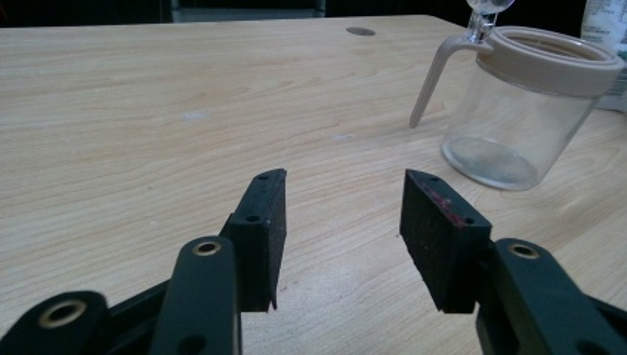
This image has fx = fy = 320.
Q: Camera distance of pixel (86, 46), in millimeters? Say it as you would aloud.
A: Three hundred sixty-one millimetres.
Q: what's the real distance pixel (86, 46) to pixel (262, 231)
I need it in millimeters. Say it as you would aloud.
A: Four hundred eleven millimetres.
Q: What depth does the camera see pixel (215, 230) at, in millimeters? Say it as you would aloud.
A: One hundred seventy-nine millimetres.
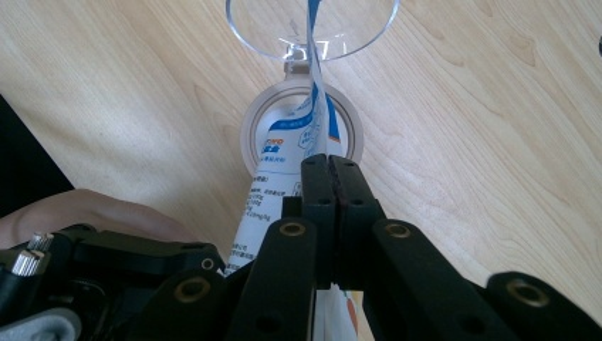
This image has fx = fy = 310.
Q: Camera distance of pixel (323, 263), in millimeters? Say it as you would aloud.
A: Eighty-five millimetres.
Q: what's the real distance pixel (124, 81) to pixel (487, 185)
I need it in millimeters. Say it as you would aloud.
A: Three hundred fifty-eight millimetres.
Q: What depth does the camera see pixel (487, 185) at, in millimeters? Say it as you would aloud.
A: Three hundred two millimetres.
